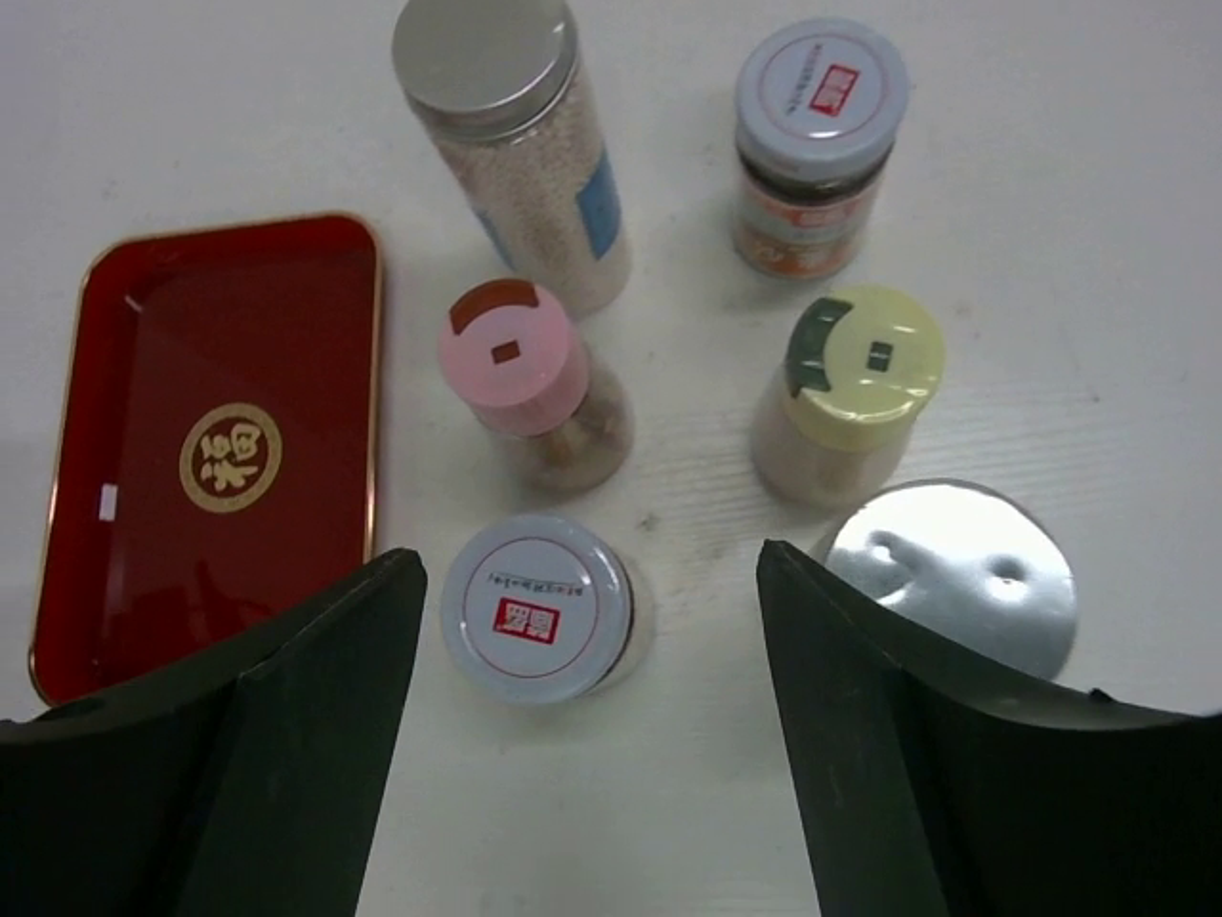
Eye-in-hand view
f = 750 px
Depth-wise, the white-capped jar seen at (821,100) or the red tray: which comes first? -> That would be the white-capped jar.
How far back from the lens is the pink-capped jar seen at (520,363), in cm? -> About 24.8cm.
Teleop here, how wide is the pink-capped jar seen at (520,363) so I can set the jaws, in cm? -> Maybe 4.4cm.
